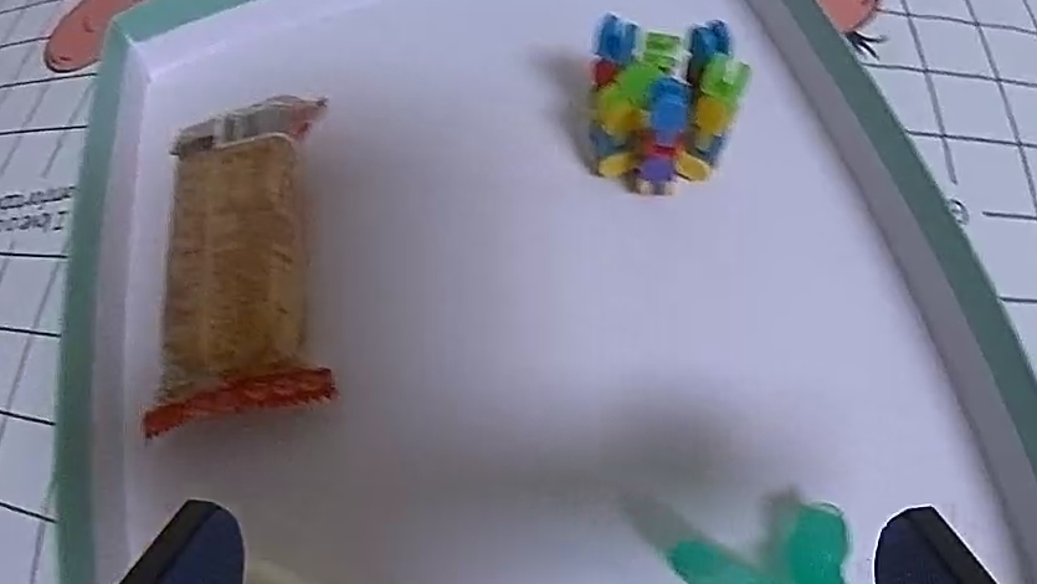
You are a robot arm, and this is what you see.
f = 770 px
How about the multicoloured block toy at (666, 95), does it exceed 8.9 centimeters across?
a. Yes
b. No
b
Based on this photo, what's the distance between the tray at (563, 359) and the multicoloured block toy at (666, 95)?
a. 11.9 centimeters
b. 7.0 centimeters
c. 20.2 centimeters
b
